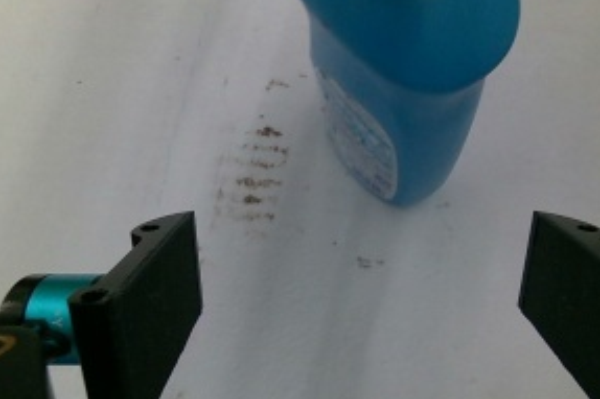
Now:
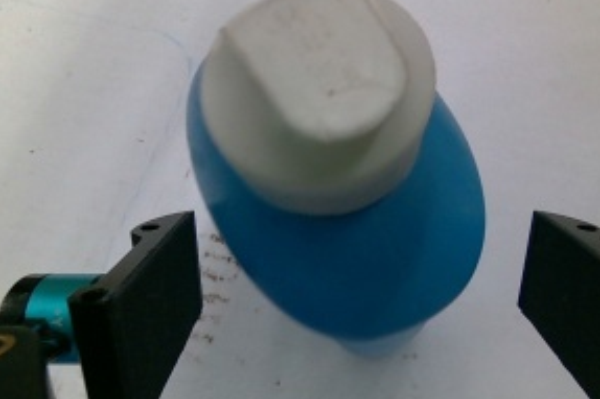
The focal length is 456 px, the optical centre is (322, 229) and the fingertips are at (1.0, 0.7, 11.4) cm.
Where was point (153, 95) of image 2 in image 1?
[181, 15]
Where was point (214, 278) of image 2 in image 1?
[265, 166]
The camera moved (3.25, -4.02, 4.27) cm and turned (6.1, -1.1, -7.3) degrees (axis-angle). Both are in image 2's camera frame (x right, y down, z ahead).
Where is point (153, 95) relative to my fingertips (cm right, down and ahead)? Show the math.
In image 1: (181, 15)
Lens distortion: small
With the camera's turn undone = (181, 15) rotated by (-6.1, 1.1, 7.3) degrees = (220, 58)
Parallax in x = 220 − 153 = 67 px
Pixels from centre = 220 − 322 = -102 px
Depth = (focal length × move right − pixels from centre × move ahead) ÷ parallax = (456 × 3.25 − (-102) × 4.27) ÷ 67 = (1482 − (-435.54)) ÷ 67 = 1917.54 ÷ 67 = 28.6 cm
Right of the camera ≈ -10.7 cm
Down from the camera ≈ -8.6 cm
From the fingertips = (right, down, depth) − fingertips = (-10.7, -8.6, 28.6) − (1.0, 0.7, 11.4) = (-11.7, -9.3, 17.2) cm
Would the fingertips close on that exact spot? no
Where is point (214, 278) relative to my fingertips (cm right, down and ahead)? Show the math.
In image 1: (265, 166)
Lens distortion: small
With the camera's turn undone = (265, 166) rotated by (-6.1, 1.1, 7.3) degrees = (280, 209)
Parallax in y = 209 − 278 = -69 px
Pixels from centre = 209 − 229 = -20 px
Depth = (focal length × move down − pixels from centre × move ahead) ÷ parallax = (456 × (-4.02) − (-20) × 4.27) ÷ (-69) = (-1833.12 − (-85.4)) ÷ (-69) = -1747.72 ÷ (-69) = 25.3 cm
Right of the camera = (x − centre x) × depth ÷ focal length = (214 − 322) × 25.3 ÷ 456 = -6.0 cm
Down from the camera = (y − centre y) × depth ÷ focal length = (278 − 229) × 25.3 ÷ 456 = 2.7 cm
From the fingertips = (right, down, depth) − fingertips = (-6.0, 2.7, 25.3) − (1.0, 0.7, 11.4) = (-7.0, 2.0, 13.9) cm
Would the fingertips close on that exact spot? no
